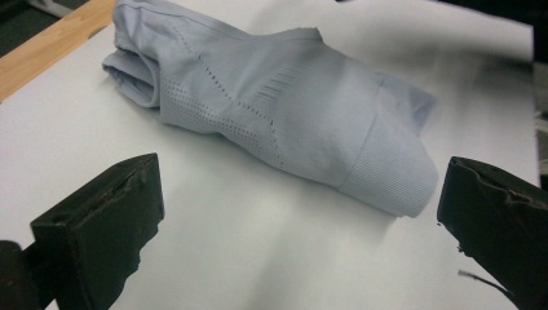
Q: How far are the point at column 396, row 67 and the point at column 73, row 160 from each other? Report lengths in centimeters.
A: Roughly 34.9 centimeters in a straight line.
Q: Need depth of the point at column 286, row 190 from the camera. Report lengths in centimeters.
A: 23.9 centimeters or so.
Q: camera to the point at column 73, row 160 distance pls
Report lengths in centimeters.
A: Looks like 25.1 centimeters.
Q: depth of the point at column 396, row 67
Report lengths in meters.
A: Around 0.325 meters.
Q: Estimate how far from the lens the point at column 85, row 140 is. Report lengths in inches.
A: About 10.4 inches from the camera.
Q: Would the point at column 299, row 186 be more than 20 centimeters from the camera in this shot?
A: Yes.
